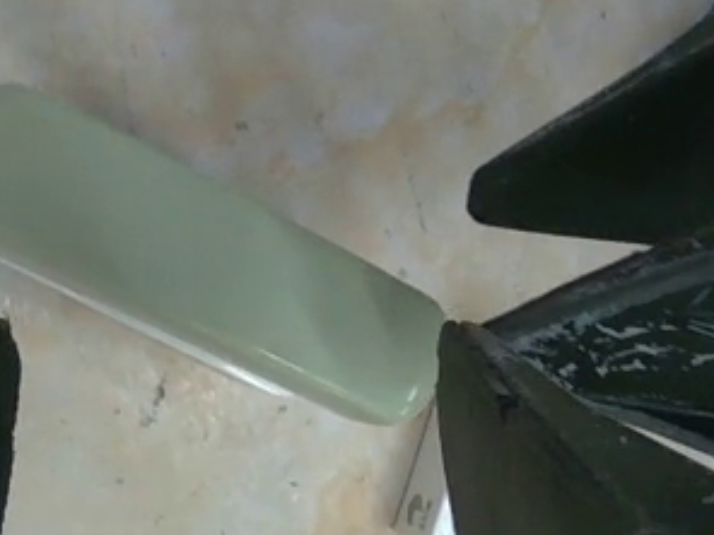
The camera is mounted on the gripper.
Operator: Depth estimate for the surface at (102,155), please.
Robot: 18.1 centimeters
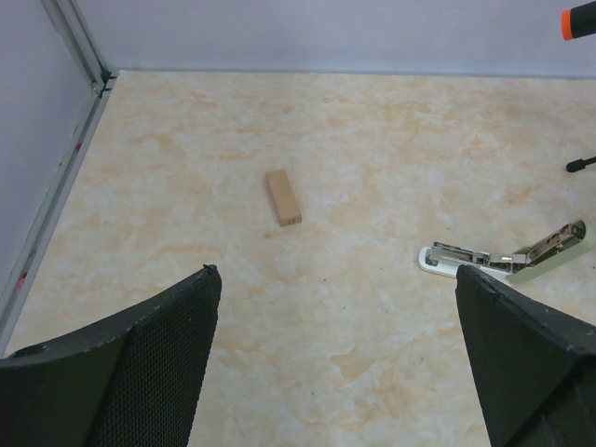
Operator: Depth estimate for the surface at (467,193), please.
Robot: 50.0 centimeters
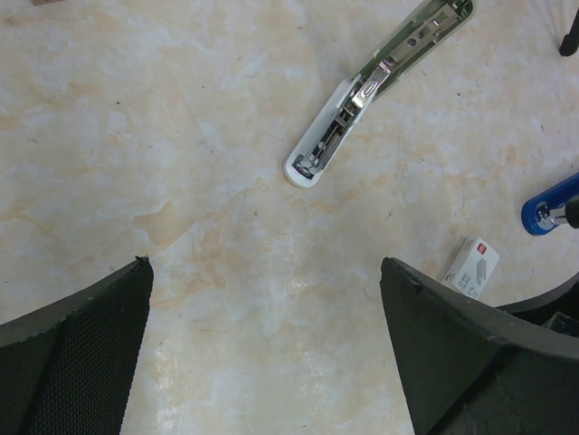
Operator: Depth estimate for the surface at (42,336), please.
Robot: 7.3 centimeters
